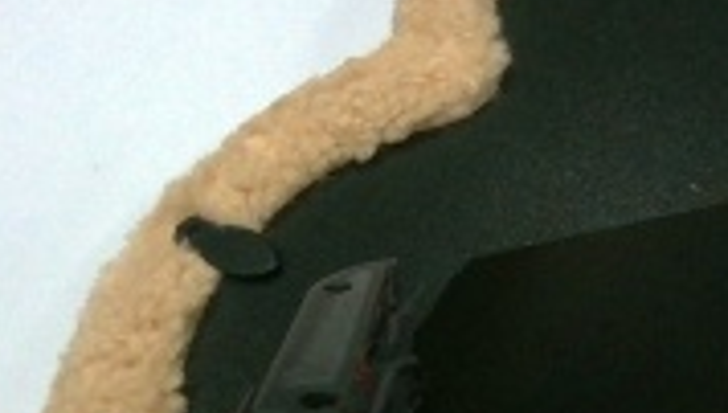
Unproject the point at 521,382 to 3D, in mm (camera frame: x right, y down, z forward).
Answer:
(16, 18, 89)

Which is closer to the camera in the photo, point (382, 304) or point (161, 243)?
point (382, 304)

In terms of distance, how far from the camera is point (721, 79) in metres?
0.13

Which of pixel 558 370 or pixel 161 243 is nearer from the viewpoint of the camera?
pixel 558 370

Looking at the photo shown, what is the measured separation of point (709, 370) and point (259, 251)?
0.277 feet

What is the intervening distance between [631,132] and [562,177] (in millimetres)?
13

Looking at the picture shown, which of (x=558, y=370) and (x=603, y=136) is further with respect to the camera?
(x=603, y=136)

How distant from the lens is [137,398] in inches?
5.36

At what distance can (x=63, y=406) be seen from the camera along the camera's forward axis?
0.14 m

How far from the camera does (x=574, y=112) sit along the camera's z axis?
141 mm

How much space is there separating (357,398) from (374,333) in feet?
0.04

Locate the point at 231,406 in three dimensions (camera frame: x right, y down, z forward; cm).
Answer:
(-1.9, 2.8, 12.6)

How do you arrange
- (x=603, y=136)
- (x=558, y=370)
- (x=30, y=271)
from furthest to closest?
(x=30, y=271) > (x=603, y=136) > (x=558, y=370)

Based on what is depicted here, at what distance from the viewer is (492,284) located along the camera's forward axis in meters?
0.11

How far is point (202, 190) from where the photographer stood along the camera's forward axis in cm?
15.6

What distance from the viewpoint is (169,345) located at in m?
0.14

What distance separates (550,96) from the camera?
0.479 ft

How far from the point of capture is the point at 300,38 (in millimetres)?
222

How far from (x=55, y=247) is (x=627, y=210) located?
13.6cm

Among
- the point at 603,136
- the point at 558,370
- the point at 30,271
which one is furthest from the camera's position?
the point at 30,271

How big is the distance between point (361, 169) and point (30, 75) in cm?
13.1

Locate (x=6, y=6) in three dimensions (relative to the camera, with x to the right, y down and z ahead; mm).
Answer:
(-99, -55, 270)

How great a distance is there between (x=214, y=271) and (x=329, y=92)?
39 millimetres
